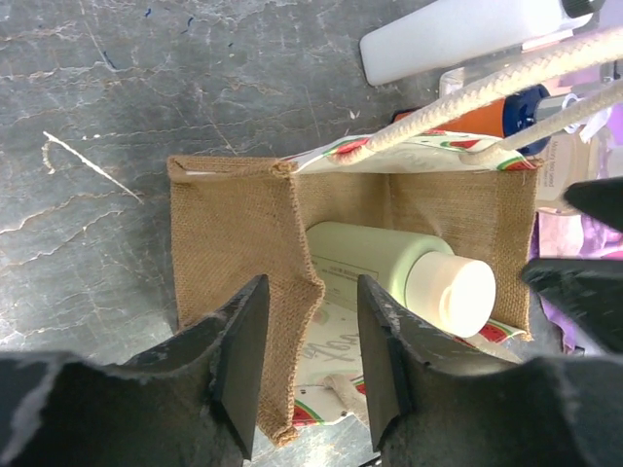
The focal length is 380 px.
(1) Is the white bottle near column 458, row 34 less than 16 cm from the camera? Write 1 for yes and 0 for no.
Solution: 0
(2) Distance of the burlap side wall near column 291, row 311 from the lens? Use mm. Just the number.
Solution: 177
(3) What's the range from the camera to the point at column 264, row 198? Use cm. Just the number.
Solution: 17.7
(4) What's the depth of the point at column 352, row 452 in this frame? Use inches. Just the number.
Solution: 15.9
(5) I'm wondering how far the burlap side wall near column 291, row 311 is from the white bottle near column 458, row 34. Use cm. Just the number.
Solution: 23.2
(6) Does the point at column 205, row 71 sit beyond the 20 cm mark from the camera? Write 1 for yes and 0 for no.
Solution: 1
